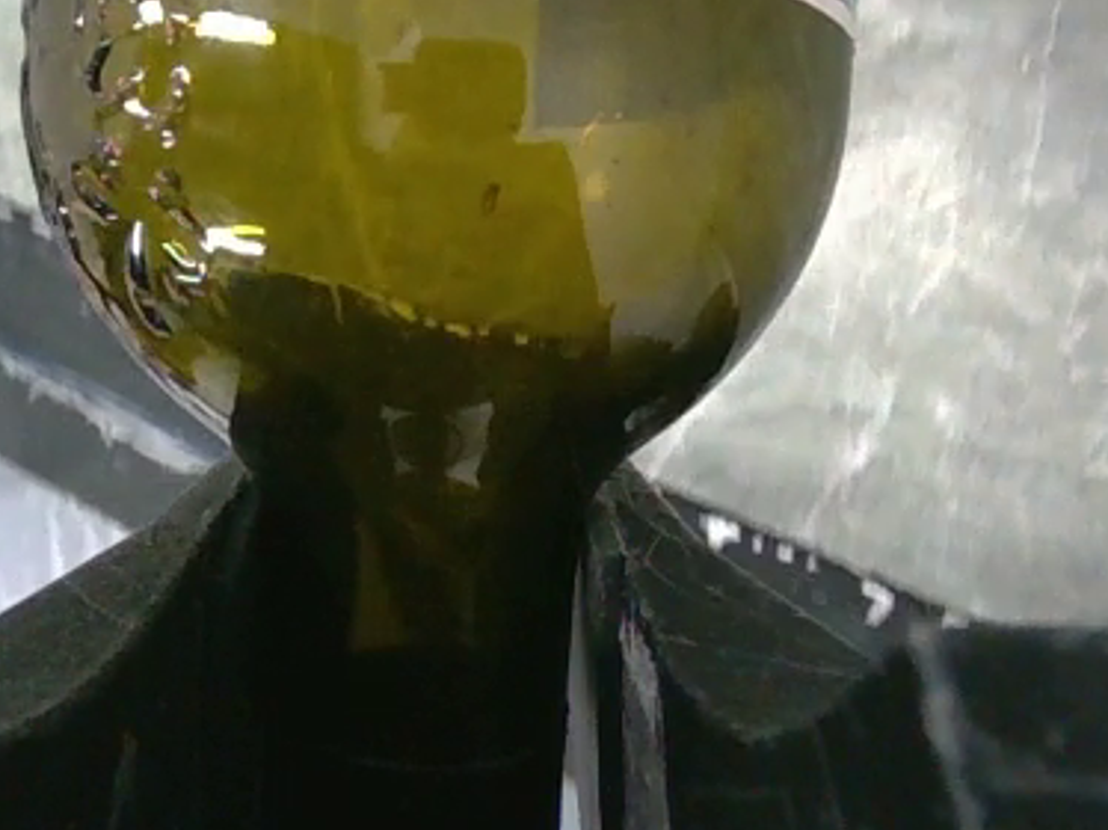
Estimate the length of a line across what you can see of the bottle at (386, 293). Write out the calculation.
Physical size ≈ 5.7 cm
Edge pixels: (90, 293), (783, 293)
Apparent size = 783 − 90 = 693 px
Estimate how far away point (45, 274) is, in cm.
45.2
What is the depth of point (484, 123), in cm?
9.2
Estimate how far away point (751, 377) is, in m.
0.297
